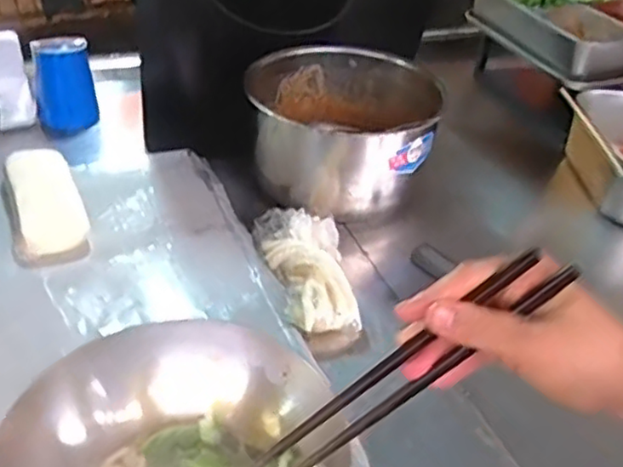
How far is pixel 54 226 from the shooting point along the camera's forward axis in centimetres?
72.7

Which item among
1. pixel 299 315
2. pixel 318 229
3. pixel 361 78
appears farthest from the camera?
pixel 361 78

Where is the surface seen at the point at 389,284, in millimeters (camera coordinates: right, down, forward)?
(89, 59, 760)

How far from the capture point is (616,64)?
930 mm

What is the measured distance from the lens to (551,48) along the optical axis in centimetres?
98.5

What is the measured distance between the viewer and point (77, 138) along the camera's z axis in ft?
3.145

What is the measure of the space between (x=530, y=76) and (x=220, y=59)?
52.6cm

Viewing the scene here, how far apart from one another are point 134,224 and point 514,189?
1.886ft

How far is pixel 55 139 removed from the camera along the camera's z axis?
958 mm

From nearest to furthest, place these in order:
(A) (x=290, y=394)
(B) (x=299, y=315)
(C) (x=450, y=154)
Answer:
1. (A) (x=290, y=394)
2. (B) (x=299, y=315)
3. (C) (x=450, y=154)

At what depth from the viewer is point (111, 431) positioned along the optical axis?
18.27 inches

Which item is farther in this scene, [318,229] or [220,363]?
[318,229]

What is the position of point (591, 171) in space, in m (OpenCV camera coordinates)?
(0.376, -0.083, 0.911)

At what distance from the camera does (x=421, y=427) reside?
1.927 feet

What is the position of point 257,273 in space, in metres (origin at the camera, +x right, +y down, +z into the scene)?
(-0.060, 0.045, 0.734)

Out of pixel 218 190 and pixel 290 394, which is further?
pixel 218 190

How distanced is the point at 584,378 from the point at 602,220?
59.9cm

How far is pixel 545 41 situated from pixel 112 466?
0.832 meters

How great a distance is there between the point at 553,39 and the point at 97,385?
32.03 inches

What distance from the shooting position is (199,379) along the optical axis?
53.3 cm

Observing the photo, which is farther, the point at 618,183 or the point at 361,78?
the point at 361,78

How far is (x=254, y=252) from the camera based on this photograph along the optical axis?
76.2cm

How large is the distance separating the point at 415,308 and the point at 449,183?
0.746 meters
